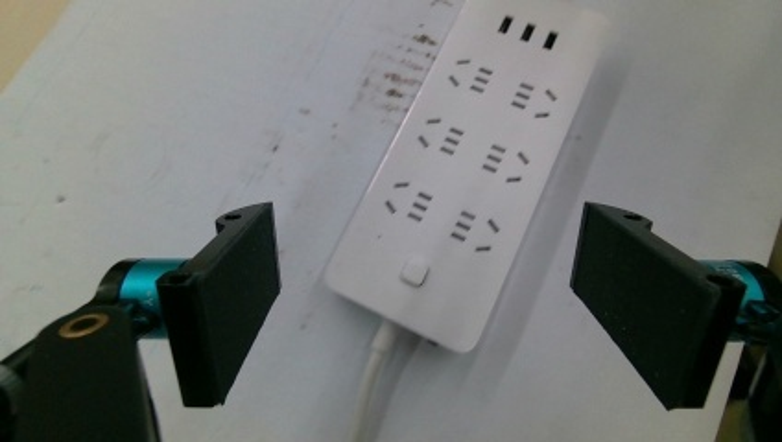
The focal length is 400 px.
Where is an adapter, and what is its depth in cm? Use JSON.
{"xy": [426, 247], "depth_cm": 21.1}
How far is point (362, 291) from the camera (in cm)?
20.7
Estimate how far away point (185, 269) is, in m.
0.075
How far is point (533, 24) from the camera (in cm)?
23.7
